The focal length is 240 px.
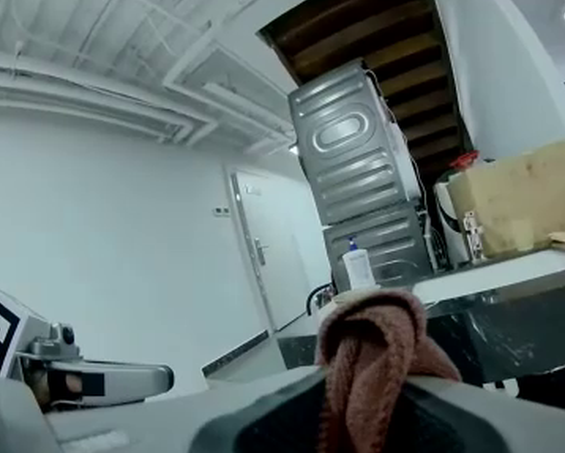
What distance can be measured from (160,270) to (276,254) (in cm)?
152.5

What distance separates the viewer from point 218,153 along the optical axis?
116.52 inches

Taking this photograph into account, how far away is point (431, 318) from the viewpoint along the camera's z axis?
325 millimetres

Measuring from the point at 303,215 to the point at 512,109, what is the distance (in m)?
3.26

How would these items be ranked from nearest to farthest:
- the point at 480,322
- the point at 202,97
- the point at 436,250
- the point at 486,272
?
the point at 480,322
the point at 486,272
the point at 436,250
the point at 202,97

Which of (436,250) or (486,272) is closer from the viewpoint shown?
(486,272)

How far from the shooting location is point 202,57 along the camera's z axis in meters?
1.75

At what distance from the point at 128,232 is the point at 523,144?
2.93 metres

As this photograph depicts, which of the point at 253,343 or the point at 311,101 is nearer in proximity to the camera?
the point at 311,101

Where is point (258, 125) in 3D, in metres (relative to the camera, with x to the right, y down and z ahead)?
(-0.304, -1.135, 2.687)

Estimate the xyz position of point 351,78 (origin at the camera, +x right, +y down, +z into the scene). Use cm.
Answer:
(33.3, -82.3, 117.4)

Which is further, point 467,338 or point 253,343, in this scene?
point 253,343

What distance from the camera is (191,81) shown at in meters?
2.07

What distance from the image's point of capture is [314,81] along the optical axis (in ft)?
4.25

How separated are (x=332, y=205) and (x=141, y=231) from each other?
1.66 metres

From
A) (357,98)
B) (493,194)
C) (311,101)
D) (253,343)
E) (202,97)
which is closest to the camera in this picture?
(493,194)

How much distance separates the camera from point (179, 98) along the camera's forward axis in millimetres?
2142

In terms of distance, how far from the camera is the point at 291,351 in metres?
0.50

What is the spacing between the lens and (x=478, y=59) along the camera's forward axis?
1171 mm

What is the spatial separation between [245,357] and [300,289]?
1342 mm

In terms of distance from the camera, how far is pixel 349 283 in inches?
46.89

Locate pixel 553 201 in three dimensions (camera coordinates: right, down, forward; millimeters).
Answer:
(902, -118, 485)

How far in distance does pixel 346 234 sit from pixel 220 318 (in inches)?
65.94
